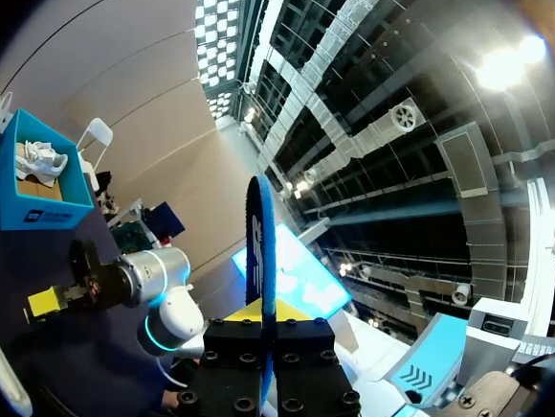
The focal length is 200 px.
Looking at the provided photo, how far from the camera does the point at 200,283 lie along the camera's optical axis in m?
1.94

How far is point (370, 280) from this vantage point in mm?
6642

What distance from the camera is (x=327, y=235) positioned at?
7813 millimetres

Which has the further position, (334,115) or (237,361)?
(334,115)

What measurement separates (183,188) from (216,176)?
1.419 ft

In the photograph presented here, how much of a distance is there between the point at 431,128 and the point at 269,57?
4.41m

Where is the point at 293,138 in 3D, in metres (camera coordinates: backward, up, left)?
(-6.683, 2.408, -0.547)

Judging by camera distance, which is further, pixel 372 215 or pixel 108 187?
pixel 372 215

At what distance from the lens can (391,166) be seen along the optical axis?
4.42 meters

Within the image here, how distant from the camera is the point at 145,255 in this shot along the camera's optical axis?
31.9 cm

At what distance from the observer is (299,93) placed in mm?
4726

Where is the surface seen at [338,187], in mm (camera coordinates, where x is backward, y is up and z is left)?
(-6446, 706, -1995)

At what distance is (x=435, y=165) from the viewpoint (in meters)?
3.37

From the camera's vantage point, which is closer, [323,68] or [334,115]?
[323,68]

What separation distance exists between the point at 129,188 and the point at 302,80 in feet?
14.59

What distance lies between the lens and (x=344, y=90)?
4146 millimetres

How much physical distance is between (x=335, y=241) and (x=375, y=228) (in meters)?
2.17

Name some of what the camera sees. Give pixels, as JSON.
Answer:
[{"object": "insole", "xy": [260, 240]}]
